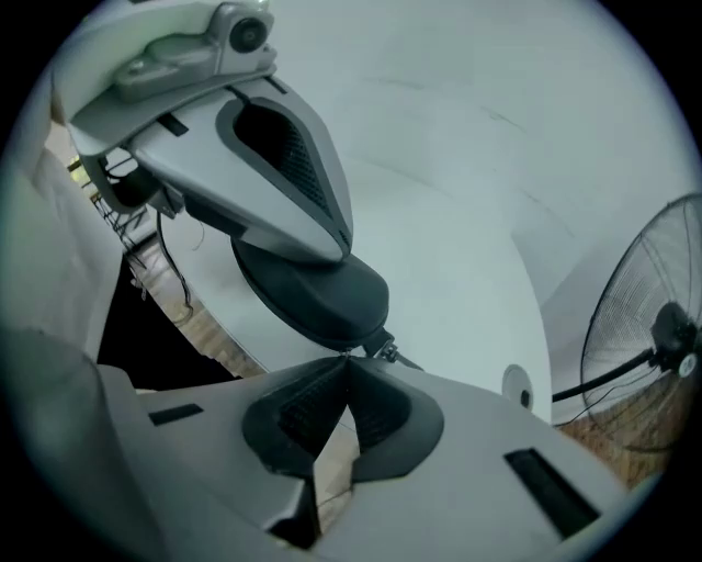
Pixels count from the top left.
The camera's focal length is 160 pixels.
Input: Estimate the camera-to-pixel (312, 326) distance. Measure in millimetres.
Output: The depth is 104 millimetres.
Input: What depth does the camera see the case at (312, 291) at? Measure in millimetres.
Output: Somewhere near 99 millimetres.
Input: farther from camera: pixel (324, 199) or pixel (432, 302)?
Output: It would be pixel (432, 302).
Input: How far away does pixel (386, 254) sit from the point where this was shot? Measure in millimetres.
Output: Pixel (386, 254) sits about 213 millimetres away.
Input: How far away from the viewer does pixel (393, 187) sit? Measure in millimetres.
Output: Depth: 391 millimetres.
